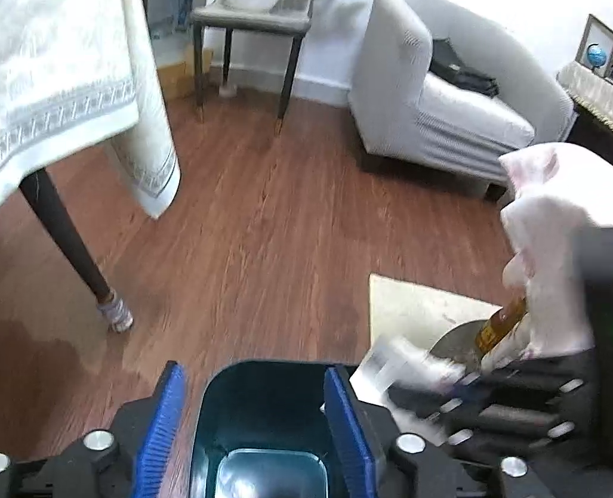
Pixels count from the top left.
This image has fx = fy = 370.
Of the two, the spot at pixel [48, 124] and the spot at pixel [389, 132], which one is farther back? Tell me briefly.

The spot at pixel [389, 132], I'd say.

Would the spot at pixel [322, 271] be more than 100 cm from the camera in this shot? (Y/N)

N.

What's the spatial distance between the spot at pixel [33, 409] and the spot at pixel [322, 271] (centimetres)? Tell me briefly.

Roughly 67.8 cm.

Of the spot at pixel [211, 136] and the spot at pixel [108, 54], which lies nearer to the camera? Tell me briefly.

The spot at pixel [108, 54] is closest.

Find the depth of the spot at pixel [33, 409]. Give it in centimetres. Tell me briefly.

It's 46.4 cm away.

